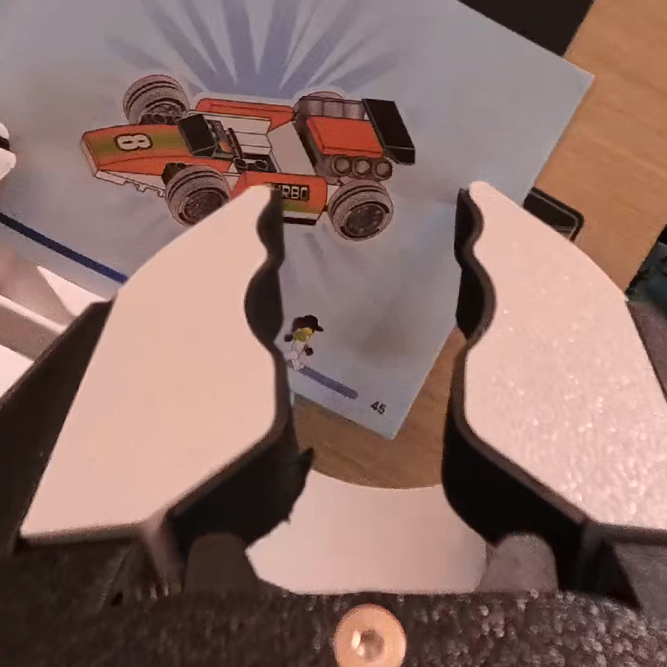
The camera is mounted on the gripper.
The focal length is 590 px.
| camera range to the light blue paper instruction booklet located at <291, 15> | 13cm |
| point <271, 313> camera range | 11cm |
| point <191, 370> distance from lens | 8cm |
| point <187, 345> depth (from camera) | 9cm |
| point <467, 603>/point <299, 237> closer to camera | point <467, 603> |
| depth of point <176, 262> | 10cm |
